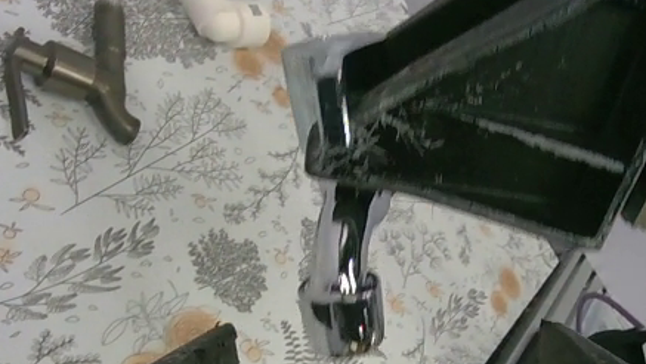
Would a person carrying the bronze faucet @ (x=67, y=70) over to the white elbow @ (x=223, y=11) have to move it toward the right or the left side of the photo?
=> Right.
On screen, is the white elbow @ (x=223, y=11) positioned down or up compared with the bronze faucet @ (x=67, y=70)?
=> Up.
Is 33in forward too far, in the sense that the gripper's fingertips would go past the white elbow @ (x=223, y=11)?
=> Yes.
